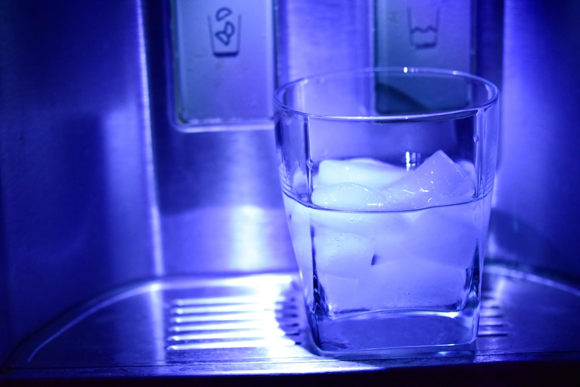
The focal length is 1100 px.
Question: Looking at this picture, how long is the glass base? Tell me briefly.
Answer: I'd guess 6.3 cm.

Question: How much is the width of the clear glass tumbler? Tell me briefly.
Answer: I'd put it at 7.7 cm.

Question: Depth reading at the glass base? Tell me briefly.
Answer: That's 42.0 cm.

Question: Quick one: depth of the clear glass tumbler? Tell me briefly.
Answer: It's roughly 40.0 cm from the lens.

